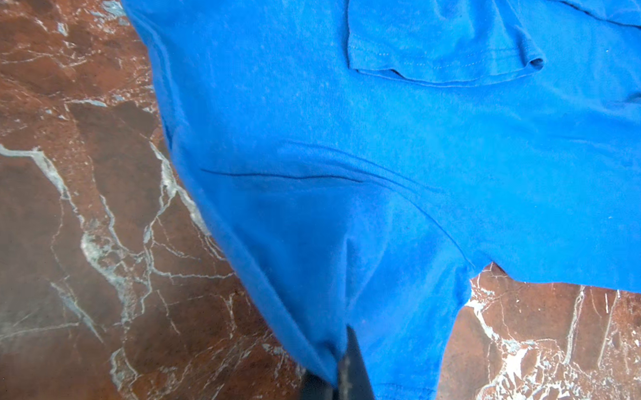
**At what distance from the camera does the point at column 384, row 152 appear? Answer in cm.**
16.8 cm

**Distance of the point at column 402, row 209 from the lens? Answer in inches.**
6.6 in

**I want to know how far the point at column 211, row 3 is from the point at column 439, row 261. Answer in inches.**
7.6 in

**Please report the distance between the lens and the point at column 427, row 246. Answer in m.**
0.171 m

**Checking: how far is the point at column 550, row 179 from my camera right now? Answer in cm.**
20.3 cm

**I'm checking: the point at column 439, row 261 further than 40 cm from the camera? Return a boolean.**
False

